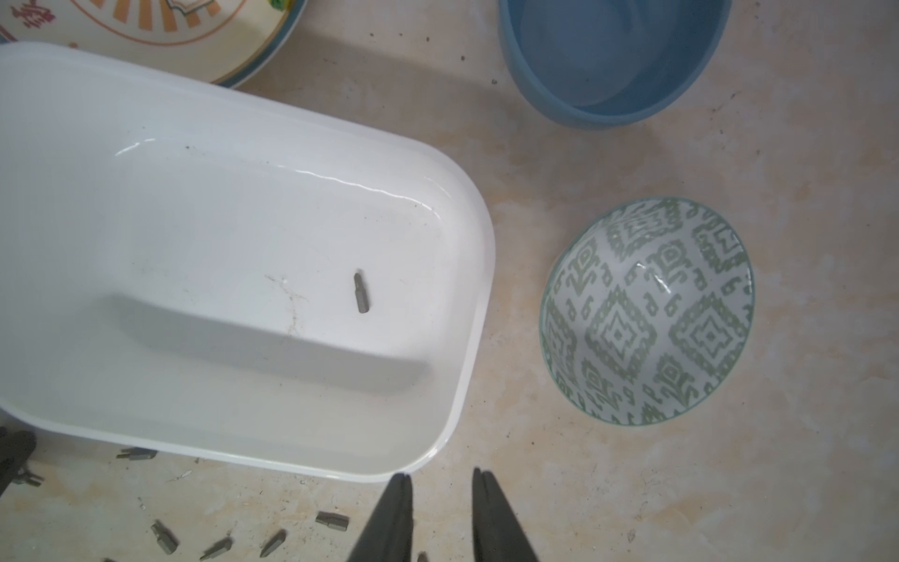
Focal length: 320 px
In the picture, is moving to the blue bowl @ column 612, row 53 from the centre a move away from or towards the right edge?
towards

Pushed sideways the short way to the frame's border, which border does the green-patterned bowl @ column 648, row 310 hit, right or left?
right

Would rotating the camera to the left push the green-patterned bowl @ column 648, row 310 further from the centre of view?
yes

